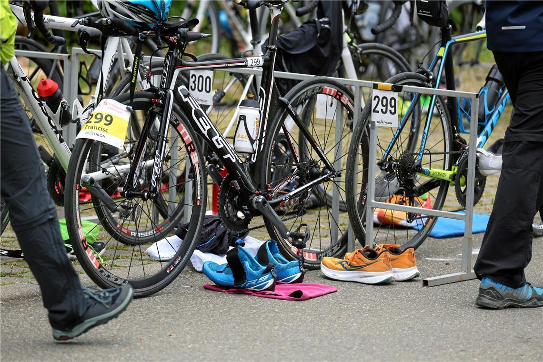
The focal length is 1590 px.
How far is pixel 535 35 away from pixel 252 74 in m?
3.09

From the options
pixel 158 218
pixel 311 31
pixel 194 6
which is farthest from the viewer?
pixel 194 6

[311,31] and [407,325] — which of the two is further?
[311,31]

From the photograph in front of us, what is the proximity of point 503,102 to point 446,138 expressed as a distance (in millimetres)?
710

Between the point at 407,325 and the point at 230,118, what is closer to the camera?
the point at 407,325

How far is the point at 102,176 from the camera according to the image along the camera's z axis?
8.30 metres

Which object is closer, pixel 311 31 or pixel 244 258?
pixel 244 258

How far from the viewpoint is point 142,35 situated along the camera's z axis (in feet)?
24.3

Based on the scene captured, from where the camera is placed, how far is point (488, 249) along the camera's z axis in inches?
303

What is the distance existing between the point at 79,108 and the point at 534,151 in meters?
2.69

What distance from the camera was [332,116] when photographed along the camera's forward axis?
31.7 feet

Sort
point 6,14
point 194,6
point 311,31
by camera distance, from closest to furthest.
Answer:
point 6,14 < point 311,31 < point 194,6

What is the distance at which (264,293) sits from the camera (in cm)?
794

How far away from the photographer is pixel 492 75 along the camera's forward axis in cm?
1091

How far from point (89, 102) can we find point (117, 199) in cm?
79

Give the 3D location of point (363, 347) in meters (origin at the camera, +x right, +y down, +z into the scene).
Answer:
(0.37, 0.67, 6.40)

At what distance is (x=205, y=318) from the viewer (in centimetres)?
711

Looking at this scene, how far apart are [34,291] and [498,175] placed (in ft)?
29.3

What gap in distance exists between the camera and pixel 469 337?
6.70 metres

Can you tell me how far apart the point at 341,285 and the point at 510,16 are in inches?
72.1

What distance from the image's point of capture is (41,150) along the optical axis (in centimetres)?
883

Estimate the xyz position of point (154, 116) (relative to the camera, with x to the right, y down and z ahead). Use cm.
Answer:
(-56, -31, 770)

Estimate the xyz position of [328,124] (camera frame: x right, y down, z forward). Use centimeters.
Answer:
(36, -36, 1021)
